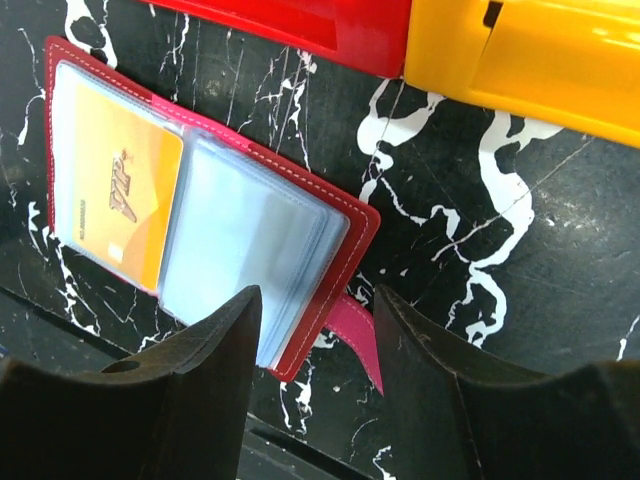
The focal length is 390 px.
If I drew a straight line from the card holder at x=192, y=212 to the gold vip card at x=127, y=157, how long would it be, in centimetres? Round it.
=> 4 centimetres
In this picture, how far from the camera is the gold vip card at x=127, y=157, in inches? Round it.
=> It's 6 inches away.
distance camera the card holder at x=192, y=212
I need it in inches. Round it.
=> Somewhere near 6 inches.
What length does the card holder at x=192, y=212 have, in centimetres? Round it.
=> It comes to about 15 centimetres.
